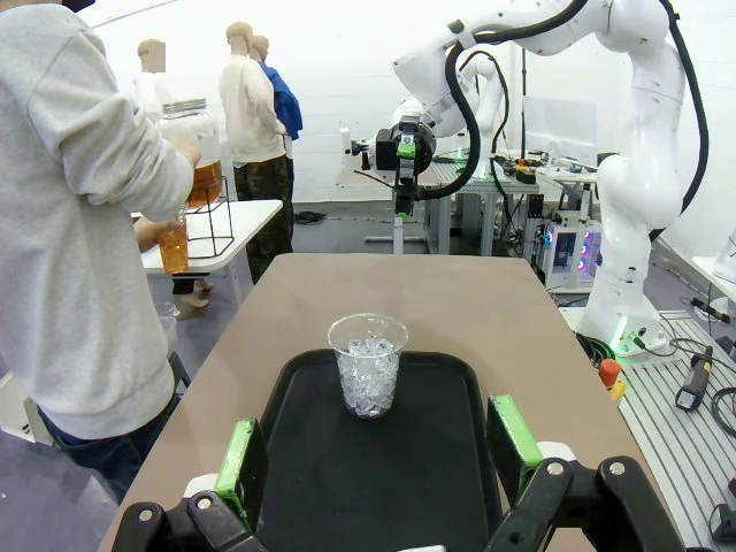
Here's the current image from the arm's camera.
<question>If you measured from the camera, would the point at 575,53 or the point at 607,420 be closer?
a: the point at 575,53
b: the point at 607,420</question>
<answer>b</answer>
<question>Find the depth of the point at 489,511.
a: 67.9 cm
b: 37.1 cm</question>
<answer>b</answer>
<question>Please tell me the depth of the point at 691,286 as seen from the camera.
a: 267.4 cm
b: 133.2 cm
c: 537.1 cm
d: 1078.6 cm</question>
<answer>a</answer>
